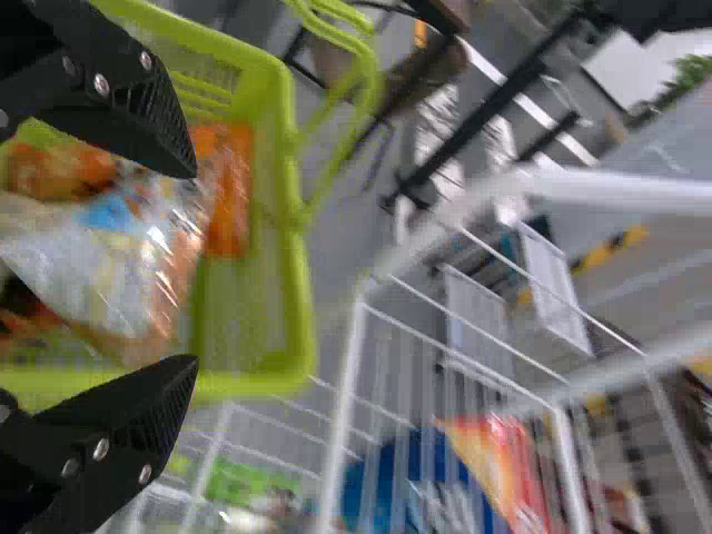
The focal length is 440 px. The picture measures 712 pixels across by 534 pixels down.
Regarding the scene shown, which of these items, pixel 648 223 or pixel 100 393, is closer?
pixel 100 393

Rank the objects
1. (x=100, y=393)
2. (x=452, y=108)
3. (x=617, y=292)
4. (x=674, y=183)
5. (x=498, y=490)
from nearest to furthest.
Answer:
(x=100, y=393), (x=674, y=183), (x=498, y=490), (x=617, y=292), (x=452, y=108)

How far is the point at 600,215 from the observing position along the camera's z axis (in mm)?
2000

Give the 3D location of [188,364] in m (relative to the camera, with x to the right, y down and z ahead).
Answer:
(-0.061, 0.035, 0.154)

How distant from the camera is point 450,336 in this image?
6.031ft

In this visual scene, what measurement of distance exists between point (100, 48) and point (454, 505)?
37.7 centimetres

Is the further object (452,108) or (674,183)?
(452,108)

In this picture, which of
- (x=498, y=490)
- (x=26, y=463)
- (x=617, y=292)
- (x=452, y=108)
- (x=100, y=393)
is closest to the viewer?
(x=26, y=463)

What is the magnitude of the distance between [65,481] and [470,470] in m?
0.342

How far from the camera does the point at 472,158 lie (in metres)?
3.231

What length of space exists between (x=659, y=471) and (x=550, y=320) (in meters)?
0.639

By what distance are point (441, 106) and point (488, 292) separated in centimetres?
181.5

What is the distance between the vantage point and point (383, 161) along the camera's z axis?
2458mm

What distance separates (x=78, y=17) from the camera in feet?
0.352

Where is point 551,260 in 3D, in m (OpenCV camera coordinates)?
(0.801, -0.015, 1.840)

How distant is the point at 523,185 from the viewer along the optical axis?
271mm

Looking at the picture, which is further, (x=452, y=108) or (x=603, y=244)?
(x=452, y=108)

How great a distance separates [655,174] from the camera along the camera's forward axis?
181.3cm

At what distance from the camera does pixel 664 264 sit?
5.316ft

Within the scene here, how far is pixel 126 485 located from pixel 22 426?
3.5cm

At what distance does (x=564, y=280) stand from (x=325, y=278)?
38.96 inches

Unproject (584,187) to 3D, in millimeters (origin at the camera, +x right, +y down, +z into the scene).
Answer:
(137, -47, 268)

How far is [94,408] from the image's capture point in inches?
4.54
